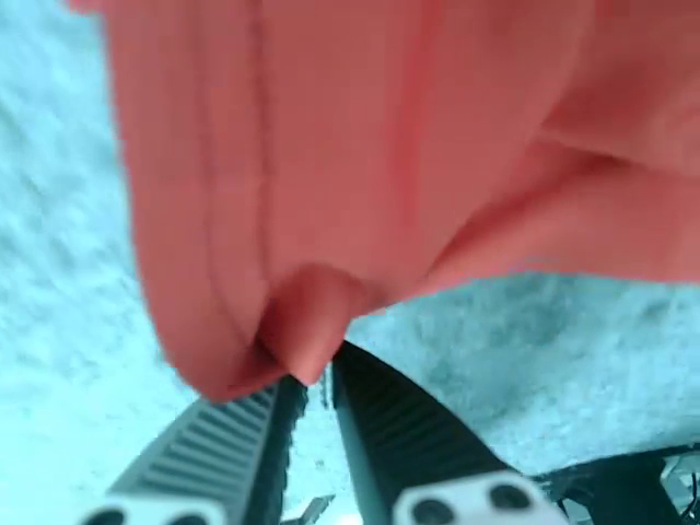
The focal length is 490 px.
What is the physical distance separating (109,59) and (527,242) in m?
0.108

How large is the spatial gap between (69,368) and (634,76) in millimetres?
177

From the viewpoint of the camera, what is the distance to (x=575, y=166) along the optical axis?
0.126 m

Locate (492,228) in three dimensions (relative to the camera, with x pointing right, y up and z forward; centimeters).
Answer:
(3.8, 0.9, 13.1)

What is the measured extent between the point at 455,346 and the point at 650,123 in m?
0.092

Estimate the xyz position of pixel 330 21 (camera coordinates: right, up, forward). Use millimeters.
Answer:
(-3, 46, 95)

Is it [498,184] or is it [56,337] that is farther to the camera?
[56,337]

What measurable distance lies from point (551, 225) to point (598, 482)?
208 millimetres

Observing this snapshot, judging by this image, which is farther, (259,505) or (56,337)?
(56,337)

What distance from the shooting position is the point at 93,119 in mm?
104

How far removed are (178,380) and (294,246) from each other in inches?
3.01

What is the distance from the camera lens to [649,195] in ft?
0.441

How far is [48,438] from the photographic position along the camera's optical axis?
0.183 m

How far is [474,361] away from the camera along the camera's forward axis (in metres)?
0.184

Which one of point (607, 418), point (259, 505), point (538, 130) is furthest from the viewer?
point (607, 418)

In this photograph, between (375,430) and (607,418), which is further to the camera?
(607,418)

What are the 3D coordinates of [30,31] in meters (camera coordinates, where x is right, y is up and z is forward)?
(-0.059, 0.043, 0.091)

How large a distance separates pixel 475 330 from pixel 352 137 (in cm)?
9.1

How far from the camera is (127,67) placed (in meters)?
0.095

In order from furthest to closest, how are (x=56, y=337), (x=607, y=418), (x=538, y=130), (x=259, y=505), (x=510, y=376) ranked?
(x=607, y=418) > (x=510, y=376) > (x=56, y=337) > (x=538, y=130) > (x=259, y=505)

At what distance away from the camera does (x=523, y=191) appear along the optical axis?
12.8 centimetres

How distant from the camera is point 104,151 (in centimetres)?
10.9

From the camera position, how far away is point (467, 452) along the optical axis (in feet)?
0.285
